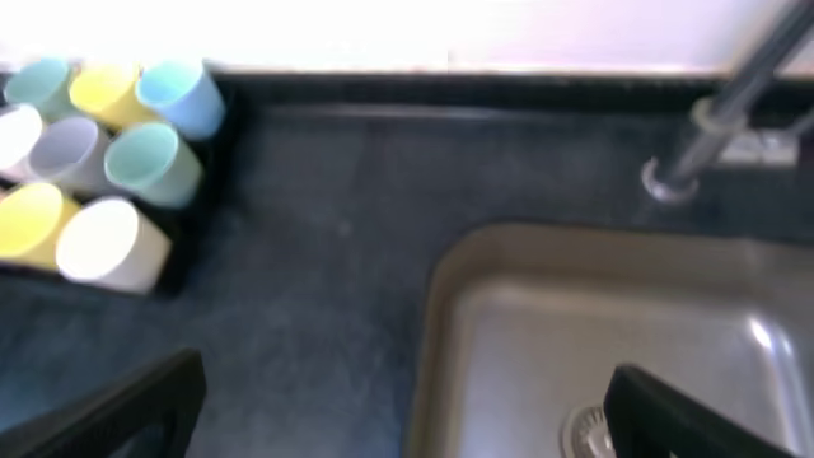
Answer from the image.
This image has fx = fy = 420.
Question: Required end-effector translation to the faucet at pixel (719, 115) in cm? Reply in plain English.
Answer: Estimate: 23.3 centimetres to the right, 0.7 centimetres up and 25.3 centimetres forward.

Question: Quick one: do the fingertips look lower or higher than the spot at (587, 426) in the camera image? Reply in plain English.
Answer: The fingertips are higher in the camera image.

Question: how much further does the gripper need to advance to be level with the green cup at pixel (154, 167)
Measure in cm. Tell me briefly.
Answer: Approx. 32.5 centimetres.

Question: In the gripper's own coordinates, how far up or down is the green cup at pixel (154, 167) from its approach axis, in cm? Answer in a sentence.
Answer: The up/down move of the end effector in its own frame that lines it up with the green cup at pixel (154, 167) is 6.3 centimetres down.

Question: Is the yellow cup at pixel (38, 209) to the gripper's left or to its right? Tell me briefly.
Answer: Hmm, left.

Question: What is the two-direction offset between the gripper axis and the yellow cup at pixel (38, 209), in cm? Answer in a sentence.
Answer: To line the gripper up with the yellow cup at pixel (38, 209) in its own frame, it should move 34.5 centimetres to the left and 8.6 centimetres down.

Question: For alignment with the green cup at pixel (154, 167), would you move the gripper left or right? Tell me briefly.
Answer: Should be left.

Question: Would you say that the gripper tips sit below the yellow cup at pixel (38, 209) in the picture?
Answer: Yes.

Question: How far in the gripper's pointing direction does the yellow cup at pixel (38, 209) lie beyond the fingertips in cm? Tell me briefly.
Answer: 27.2 centimetres more.

